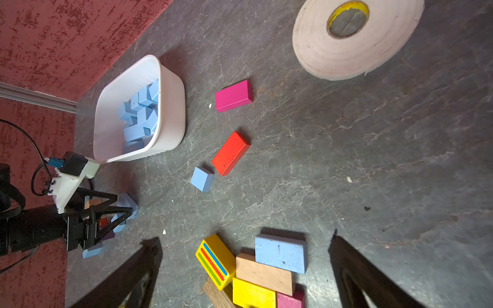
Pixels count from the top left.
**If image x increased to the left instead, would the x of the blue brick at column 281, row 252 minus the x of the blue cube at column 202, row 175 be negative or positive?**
negative

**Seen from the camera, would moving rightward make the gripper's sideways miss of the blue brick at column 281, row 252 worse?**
no

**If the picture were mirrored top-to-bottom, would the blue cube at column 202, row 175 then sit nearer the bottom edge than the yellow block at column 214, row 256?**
yes

